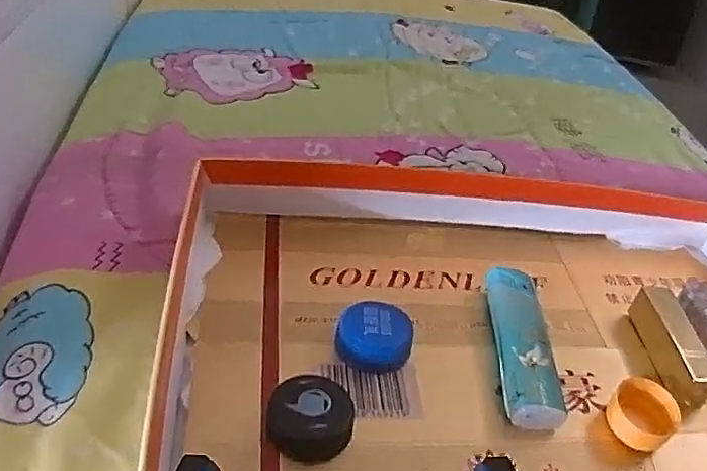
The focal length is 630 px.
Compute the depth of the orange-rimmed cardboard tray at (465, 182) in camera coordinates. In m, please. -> It's 0.304 m away.
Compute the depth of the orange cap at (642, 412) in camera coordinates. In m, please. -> It's 0.231 m away.
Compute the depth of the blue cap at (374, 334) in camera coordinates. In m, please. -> It's 0.236 m away.
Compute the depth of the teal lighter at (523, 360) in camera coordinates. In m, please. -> It's 0.236 m away.
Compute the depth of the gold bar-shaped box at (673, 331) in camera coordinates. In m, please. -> It's 0.254 m away.
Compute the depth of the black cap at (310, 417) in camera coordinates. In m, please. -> It's 0.205 m away.
